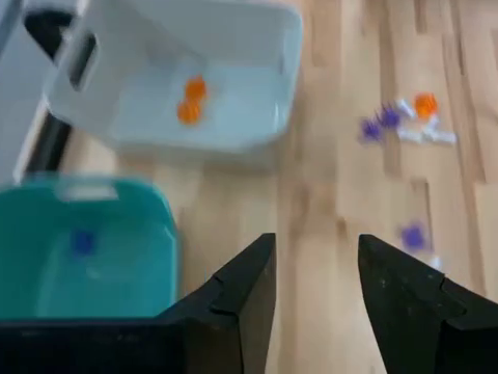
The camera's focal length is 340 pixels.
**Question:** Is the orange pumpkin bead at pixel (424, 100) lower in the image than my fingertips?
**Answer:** No.

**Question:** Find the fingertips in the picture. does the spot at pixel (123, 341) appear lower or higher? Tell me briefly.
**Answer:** The spot at pixel (123, 341) is lower in the picture.

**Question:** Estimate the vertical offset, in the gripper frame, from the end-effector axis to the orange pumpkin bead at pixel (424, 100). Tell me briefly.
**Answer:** It's 0.9 inches up in the gripper's frame.

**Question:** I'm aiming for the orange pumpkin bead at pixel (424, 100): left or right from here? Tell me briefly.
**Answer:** The answer is right.

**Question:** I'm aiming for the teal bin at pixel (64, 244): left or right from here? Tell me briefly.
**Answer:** The answer is left.

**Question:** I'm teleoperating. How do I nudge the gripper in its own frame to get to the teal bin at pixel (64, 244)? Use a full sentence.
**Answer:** The gripper should go 8.2 inches left, 3.6 inches down and 6.4 inches forward.

